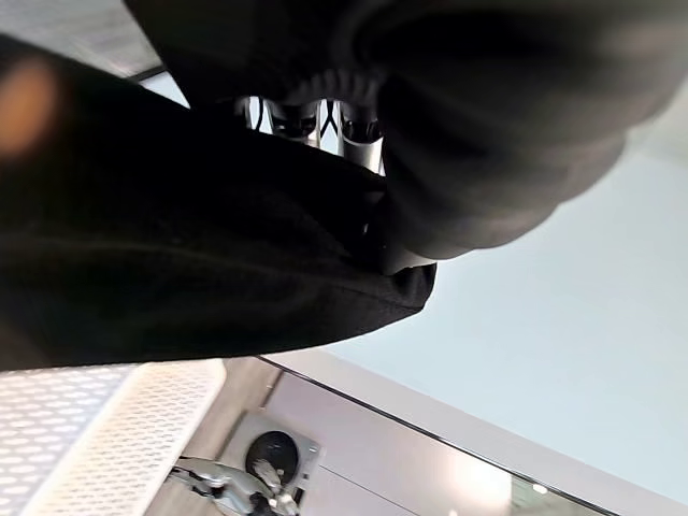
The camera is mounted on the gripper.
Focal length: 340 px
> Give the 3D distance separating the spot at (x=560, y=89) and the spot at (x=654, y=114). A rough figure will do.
3 cm
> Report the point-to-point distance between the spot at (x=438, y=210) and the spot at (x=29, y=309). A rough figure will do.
13 cm
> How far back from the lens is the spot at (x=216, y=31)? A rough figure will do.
9 cm
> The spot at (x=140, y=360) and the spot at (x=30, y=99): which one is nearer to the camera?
the spot at (x=30, y=99)
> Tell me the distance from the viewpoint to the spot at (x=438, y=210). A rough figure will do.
11 cm
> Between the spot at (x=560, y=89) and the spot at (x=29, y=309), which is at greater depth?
the spot at (x=29, y=309)
